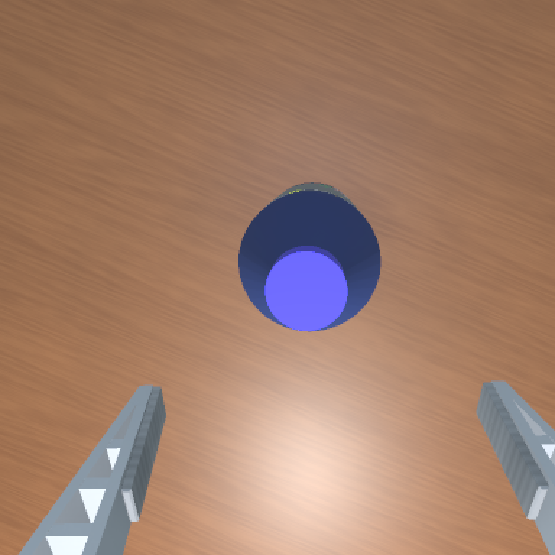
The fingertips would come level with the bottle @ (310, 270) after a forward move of 55 mm.
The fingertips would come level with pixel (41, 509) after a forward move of 162 mm.
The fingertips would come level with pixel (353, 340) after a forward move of 188 mm.
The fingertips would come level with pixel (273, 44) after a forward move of 251 mm.
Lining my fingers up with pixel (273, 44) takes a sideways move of 14 mm left.
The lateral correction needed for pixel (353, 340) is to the right.
